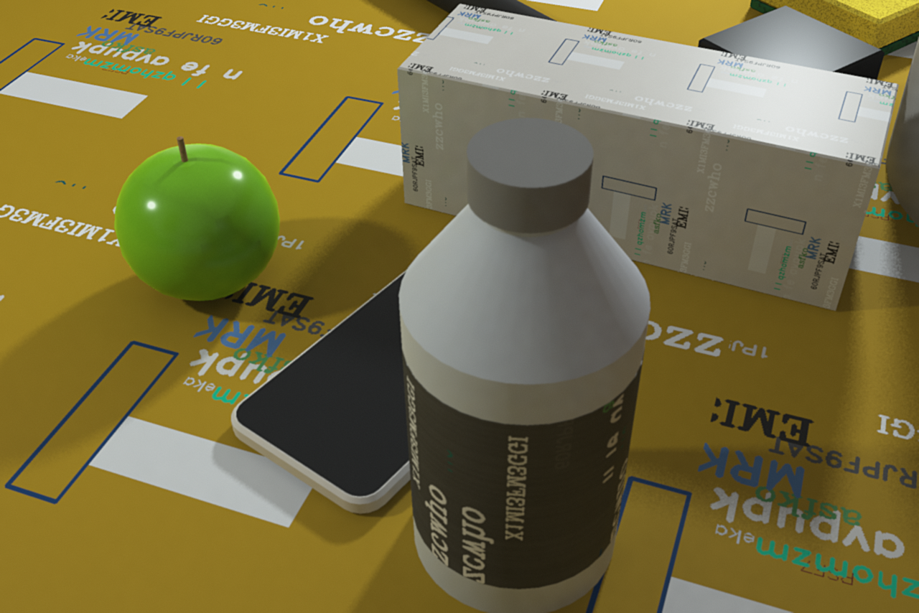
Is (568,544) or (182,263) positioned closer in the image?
(568,544)

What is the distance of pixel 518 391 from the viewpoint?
0.25m

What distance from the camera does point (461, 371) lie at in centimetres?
25.3

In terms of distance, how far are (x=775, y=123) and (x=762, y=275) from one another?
0.06 meters

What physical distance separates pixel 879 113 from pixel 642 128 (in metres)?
0.09

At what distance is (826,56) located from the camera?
46.0 cm

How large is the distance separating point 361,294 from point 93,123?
0.20 metres

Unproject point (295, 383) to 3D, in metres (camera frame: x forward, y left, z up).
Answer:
(0.381, 0.061, -0.029)

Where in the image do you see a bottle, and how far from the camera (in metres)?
[521,377], 0.249 metres

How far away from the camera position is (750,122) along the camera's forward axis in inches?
15.61

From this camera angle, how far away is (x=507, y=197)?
0.775 ft

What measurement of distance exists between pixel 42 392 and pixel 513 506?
0.21 m

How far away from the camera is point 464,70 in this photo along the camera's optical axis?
1.407ft

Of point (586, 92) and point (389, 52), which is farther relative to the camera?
point (389, 52)

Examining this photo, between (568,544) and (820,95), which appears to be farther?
(820,95)

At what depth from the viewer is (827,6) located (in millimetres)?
579

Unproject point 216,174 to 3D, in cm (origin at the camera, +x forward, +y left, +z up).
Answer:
(39.7, 9.4, 5.1)

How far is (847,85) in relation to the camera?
0.42 m
